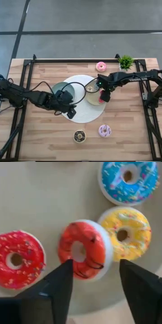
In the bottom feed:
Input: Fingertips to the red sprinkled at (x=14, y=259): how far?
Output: approximately 7.3 cm
